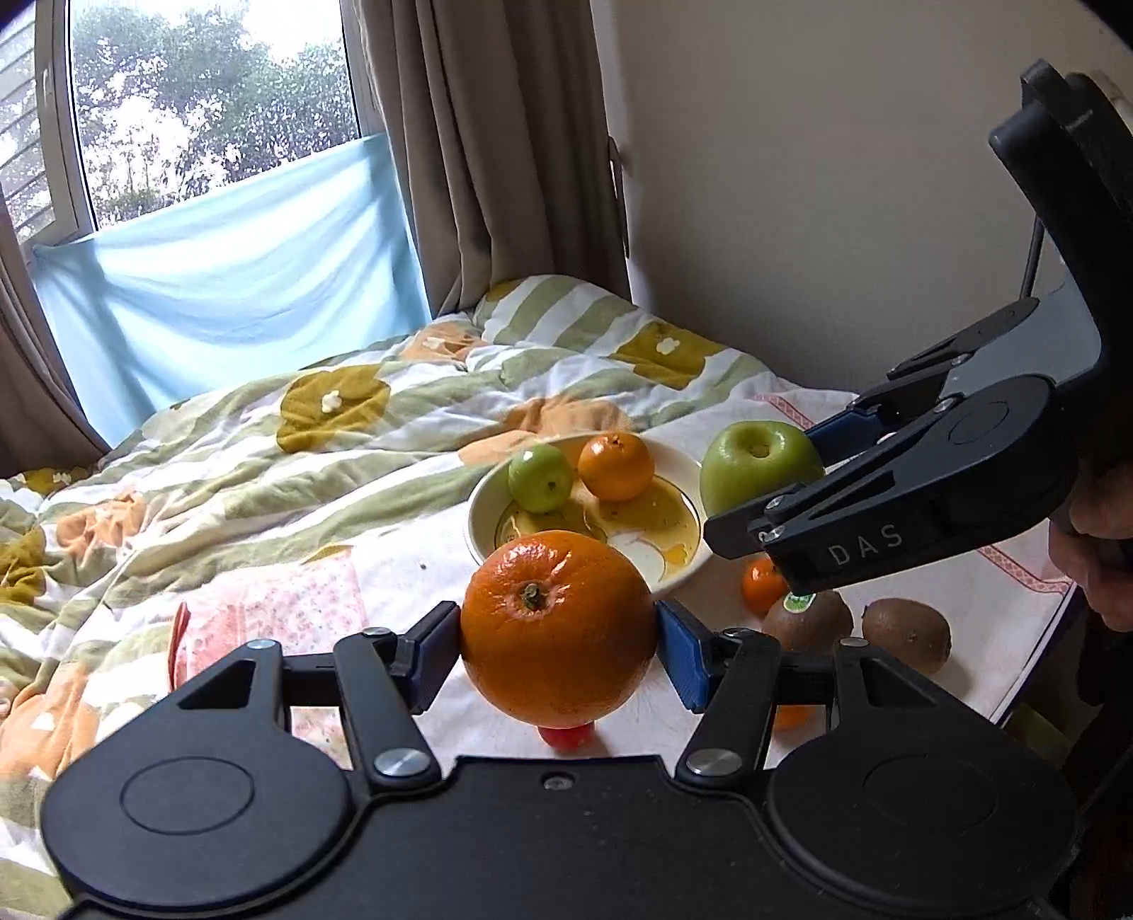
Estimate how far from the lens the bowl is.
Around 40.8 cm.

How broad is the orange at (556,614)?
The orange at (556,614): about 5.1 cm.

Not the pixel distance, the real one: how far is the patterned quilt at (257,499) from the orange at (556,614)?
My estimate is 83.5 cm.

